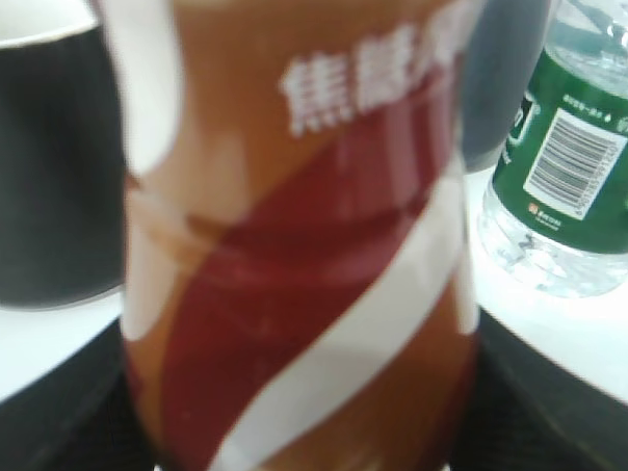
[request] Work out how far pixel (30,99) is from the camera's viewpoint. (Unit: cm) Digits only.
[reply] 11.9
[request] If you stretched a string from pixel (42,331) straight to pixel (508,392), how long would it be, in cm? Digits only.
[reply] 13.2
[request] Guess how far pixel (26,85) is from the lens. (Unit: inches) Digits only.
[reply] 4.6
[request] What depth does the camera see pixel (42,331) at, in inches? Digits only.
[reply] 6.0
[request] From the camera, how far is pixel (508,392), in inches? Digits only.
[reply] 3.1
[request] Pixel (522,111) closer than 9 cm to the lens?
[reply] no
